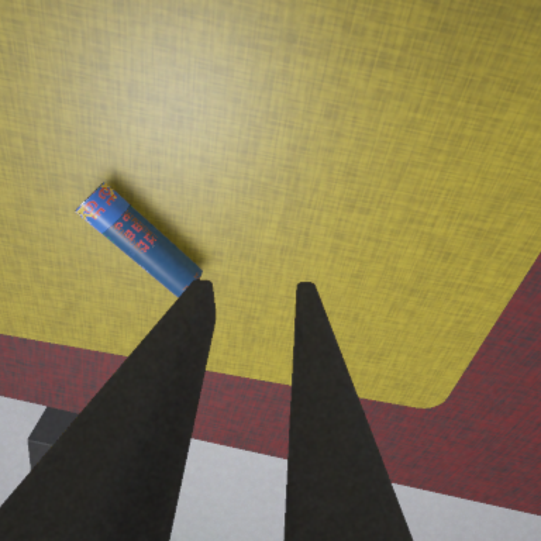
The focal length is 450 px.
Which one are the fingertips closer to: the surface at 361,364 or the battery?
battery

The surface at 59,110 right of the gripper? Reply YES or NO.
NO

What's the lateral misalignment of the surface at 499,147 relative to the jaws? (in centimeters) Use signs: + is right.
10.0

